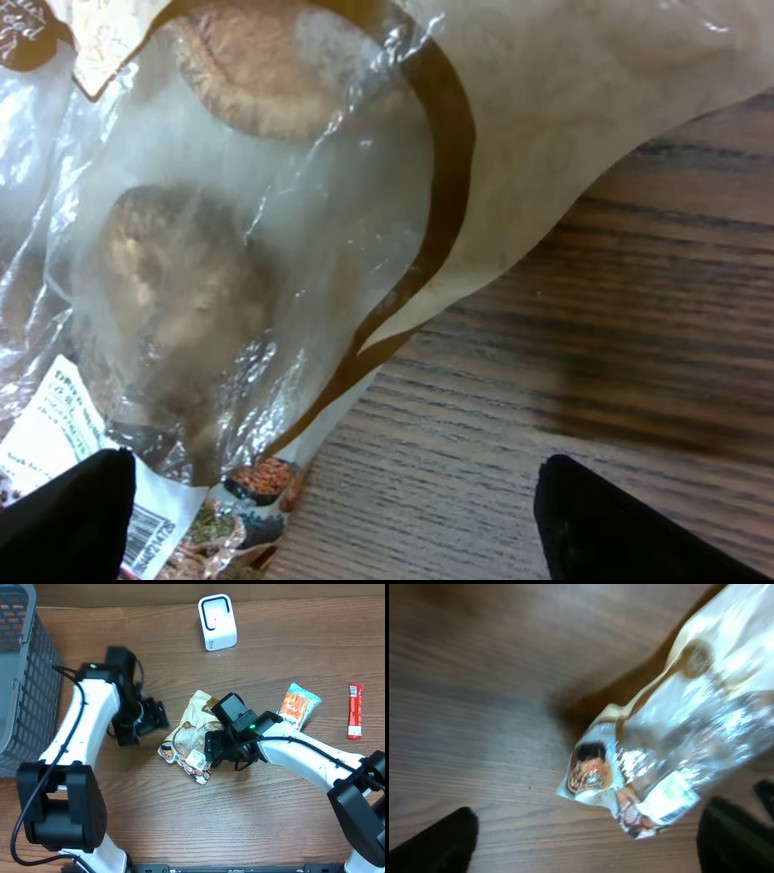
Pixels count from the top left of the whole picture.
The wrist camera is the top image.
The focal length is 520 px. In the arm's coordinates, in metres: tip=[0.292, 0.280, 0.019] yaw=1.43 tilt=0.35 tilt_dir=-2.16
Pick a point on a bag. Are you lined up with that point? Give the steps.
Bag: pixel (231, 210)
Spot straight below the gripper: (377, 407)
Offset right in the image: about -0.025 m
Offset up in the image: about 0.047 m
Image right, in the arm's axes = (cos(yaw), sin(yaw)) = (cos(1.43), sin(1.43)) = (0.140, 0.990)
Image up, in the arm's axes = (-sin(yaw), cos(yaw)) = (-0.990, 0.140)
Move = offset right * image right + offset up * image up = -0.025 * (0.140, 0.990) + 0.047 * (-0.990, 0.140) = (-0.050, -0.018) m
Target = tip + move = (0.292, 0.280) + (-0.050, -0.018) = (0.242, 0.262) m
Distance to move = sqrt((-0.050)^2 + (-0.018)^2) = 0.053 m
Lined up (within 0.02 m)? 0.053 >= 0.02, so no
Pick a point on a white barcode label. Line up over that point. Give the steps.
White barcode label: pixel (53, 424)
Spot straight below the gripper: (377, 407)
Offset right in the image: about -0.070 m
Offset up in the image: about -0.004 m
Image right, in the arm's axes = (cos(yaw), sin(yaw)) = (cos(1.43), sin(1.43)) = (0.140, 0.990)
Image up, in the arm's axes = (-sin(yaw), cos(yaw)) = (-0.990, 0.140)
Move = offset right * image right + offset up * image up = -0.070 * (0.140, 0.990) + (-0.004) * (-0.990, 0.140) = (-0.006, -0.070) m
Target = tip + move = (0.292, 0.280) + (-0.006, -0.070) = (0.286, 0.210) m
Distance to move = sqrt((-0.006)^2 + (-0.070)^2) = 0.070 m
Already lined up (within 0.02 m)? 0.070 >= 0.02, so no
